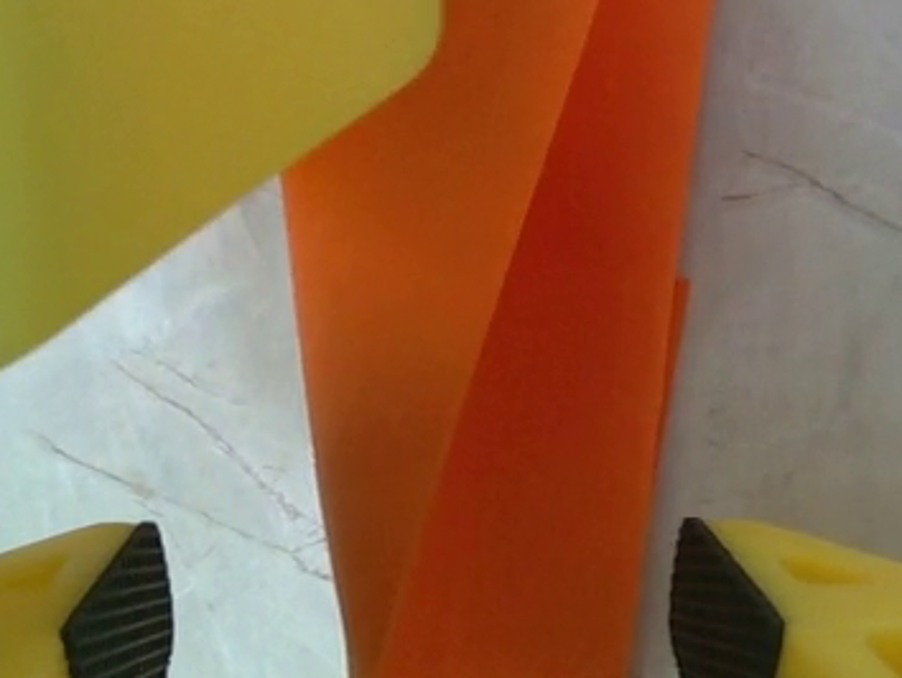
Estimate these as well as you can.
How far do you have to raise or lower the gripper, in its own frame, to point straight at the orange sheet at 485,235? Up by 1.8 centimeters.
How far ahead along the tool axis is the orange sheet at 485,235 from the TCP? Around 3.2 centimeters.
Need the left-right offset of the orange sheet at 485,235 wrt the fingertips. Right by 0.8 centimeters.
